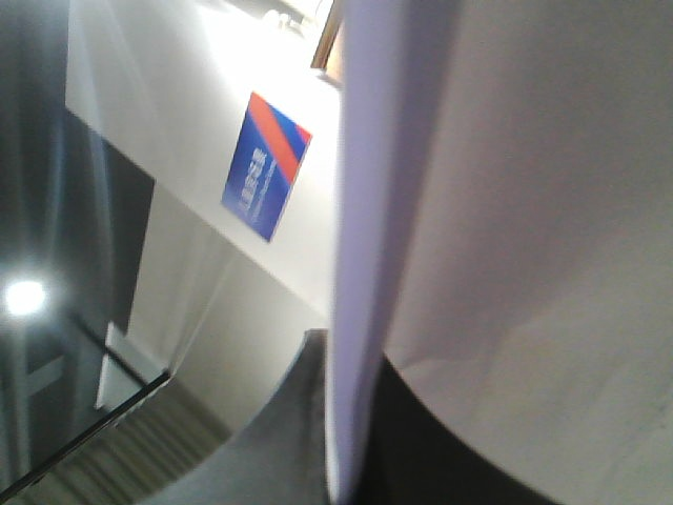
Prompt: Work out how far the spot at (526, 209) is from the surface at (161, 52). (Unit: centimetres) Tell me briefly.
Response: Best guess: 191.3 centimetres.

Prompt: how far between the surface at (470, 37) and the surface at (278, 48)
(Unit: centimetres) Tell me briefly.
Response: Roughly 147.9 centimetres.

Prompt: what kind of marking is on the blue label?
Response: it has a red diagonal stripe and some pale lettering.

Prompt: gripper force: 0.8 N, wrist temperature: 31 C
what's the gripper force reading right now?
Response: 0.8 N

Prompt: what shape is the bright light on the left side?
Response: it looks round, like a glowing circle.

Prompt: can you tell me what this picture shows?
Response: a blurry, pale curved object fills the right side up close, with a tilted white surface carrying a small sign behind it and a bright light off to the left.

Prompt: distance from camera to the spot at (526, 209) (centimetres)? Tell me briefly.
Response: Close to 41.9 centimetres.

